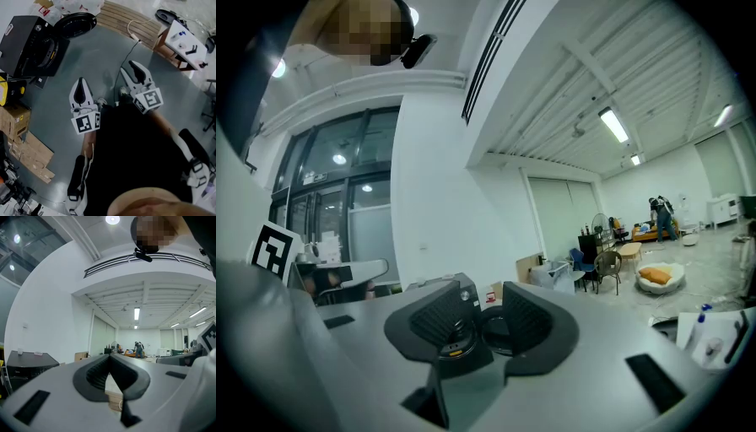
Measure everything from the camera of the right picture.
Compare the depth of the spot at pixel [528, 120] and the spot at pixel [556, 167]; which is closer to the camera?
Answer: spot at pixel [528, 120]
How much farther into the scene does the spot at pixel [544, 255] lie than the spot at pixel [521, 120] in feet? Just the number.
Answer: 2
what depth is the spot at pixel [579, 144] at
Report lengths in feet. Just the number.
Answer: 6
Say whether the spot at pixel [487, 291] sits closer to the lens than the spot at pixel [591, 164] does.
Answer: yes
what is distance between the spot at pixel [591, 164] and the spot at pixel [579, 144]
Report lengths in feet. Just the number.
Answer: 5
